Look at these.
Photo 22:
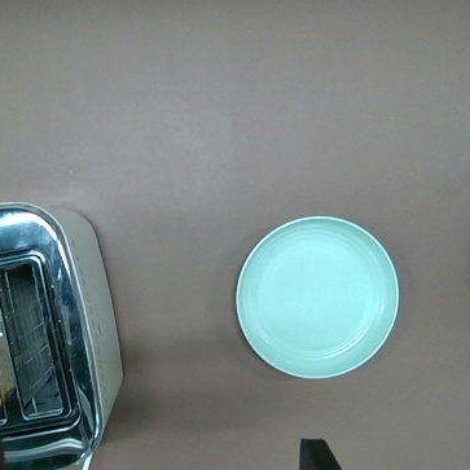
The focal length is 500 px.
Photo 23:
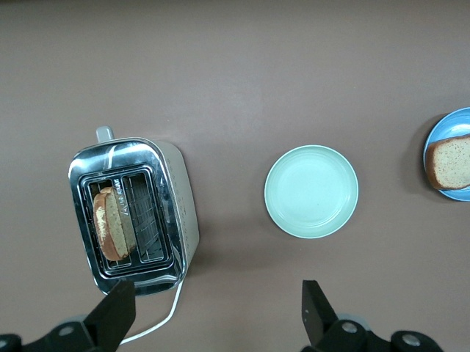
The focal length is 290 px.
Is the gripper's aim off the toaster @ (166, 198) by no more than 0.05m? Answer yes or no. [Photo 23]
no
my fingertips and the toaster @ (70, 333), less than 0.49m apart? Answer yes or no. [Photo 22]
yes
